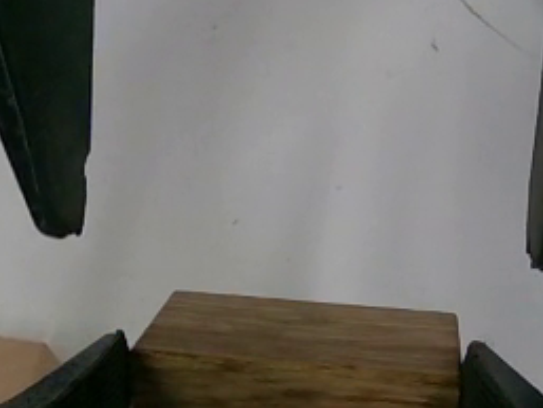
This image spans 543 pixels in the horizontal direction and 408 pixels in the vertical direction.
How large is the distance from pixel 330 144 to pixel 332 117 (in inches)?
0.89

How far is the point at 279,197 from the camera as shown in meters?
0.52

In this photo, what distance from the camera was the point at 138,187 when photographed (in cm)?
53.1

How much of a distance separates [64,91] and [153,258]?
0.35 metres

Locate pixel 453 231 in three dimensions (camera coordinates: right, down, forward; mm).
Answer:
(112, 17, 502)

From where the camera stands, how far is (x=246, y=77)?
0.58 metres

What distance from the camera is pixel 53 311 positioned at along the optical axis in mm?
486

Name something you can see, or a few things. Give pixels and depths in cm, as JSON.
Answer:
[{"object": "block", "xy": [298, 368], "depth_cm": 14.4}]

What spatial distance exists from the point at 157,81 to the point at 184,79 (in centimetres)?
1.9

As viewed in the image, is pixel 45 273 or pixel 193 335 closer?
pixel 193 335

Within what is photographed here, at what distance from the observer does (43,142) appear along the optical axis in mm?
146

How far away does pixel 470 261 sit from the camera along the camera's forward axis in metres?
0.49

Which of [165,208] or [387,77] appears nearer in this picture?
[165,208]

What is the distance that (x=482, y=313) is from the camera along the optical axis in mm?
470

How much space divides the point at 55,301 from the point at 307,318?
0.35m

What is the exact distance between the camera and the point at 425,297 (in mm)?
478

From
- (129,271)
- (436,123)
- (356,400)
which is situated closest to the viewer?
(356,400)

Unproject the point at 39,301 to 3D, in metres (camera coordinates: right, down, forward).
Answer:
(-0.135, 0.057, 0.490)
